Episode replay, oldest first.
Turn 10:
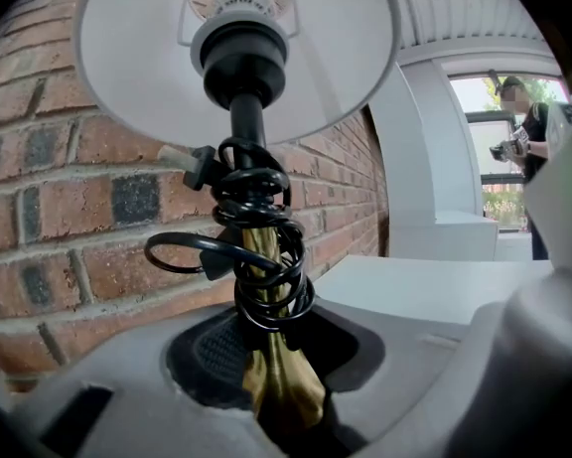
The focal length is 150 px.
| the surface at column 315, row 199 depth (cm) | 29.5 |
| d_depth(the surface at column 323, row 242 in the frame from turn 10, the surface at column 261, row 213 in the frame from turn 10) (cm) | 24.2 |
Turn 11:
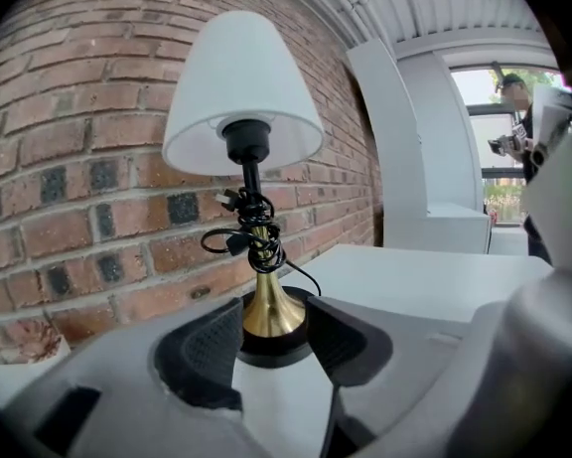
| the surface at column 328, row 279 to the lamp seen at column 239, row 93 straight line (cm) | 30.7 |
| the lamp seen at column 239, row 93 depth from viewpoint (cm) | 7.1 |
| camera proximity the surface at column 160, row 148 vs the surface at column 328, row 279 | surface at column 160, row 148 |
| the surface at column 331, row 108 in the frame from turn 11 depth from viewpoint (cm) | 49.6 |
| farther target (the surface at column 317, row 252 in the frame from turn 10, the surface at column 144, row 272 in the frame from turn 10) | surface at column 317, row 252 in the frame from turn 10 |
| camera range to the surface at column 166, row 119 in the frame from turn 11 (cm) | 14.7 |
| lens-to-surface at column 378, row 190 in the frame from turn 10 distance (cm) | 83.4 |
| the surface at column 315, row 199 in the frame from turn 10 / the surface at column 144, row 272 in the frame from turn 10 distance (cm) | 28.6 |
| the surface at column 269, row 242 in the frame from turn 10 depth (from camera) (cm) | 8.0 |
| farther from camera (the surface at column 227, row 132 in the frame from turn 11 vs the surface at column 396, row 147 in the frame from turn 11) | surface at column 396, row 147 in the frame from turn 11 |
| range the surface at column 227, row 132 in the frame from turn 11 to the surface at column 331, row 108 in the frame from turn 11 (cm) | 60.4 |
